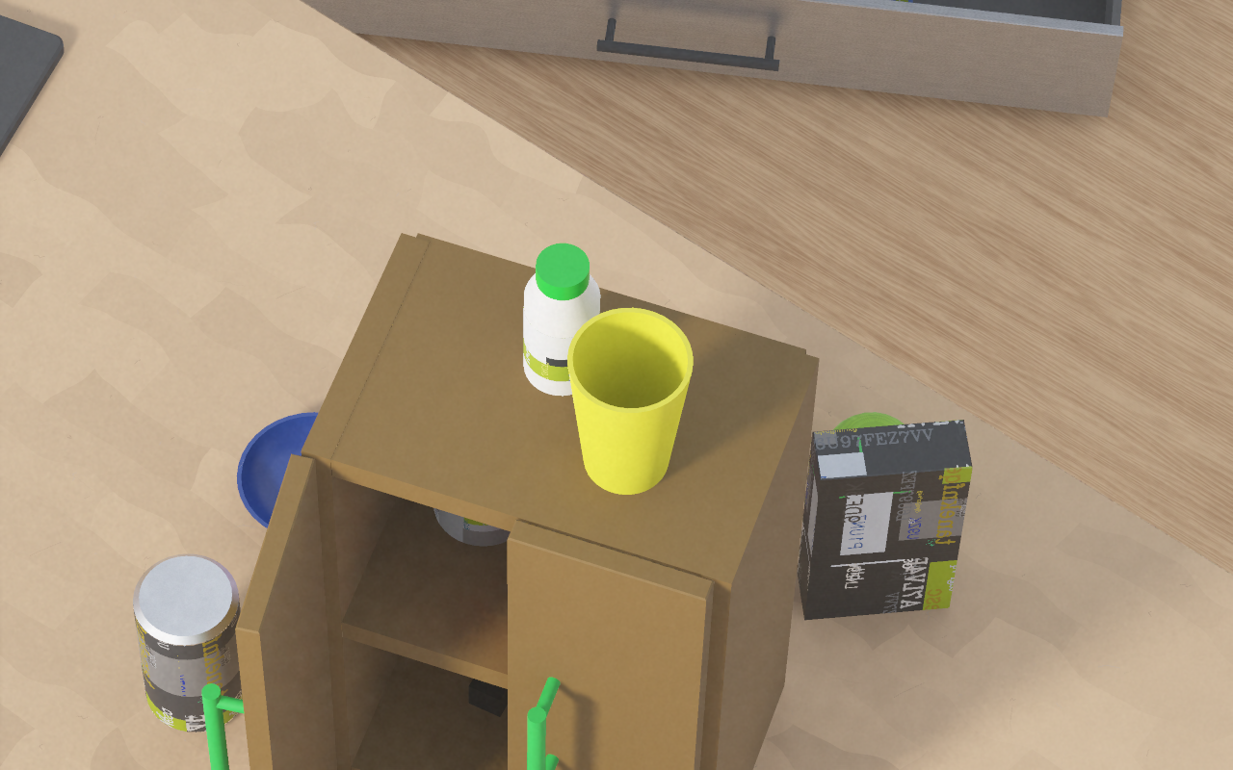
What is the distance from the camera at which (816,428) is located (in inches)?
116.71

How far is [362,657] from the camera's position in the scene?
2.733 meters

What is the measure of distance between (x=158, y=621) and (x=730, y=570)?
44.9cm

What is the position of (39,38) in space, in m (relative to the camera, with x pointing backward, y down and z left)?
(-3.116, -0.246, 0.409)

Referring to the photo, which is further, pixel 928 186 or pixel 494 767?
pixel 928 186

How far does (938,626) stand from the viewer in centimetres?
288.3

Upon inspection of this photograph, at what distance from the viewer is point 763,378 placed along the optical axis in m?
2.523

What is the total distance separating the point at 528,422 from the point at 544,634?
0.128 m

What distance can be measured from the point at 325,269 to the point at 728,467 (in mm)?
612

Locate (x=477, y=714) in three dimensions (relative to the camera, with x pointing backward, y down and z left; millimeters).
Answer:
(-2820, 211, 89)

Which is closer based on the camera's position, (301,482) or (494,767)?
(301,482)

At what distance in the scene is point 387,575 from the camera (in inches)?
104.77

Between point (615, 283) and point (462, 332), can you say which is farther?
point (615, 283)

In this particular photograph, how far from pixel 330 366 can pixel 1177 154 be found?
1337 millimetres

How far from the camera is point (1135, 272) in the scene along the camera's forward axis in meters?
4.021

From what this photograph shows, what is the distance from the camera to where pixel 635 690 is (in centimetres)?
255.5

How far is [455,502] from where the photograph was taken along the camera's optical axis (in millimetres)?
2480
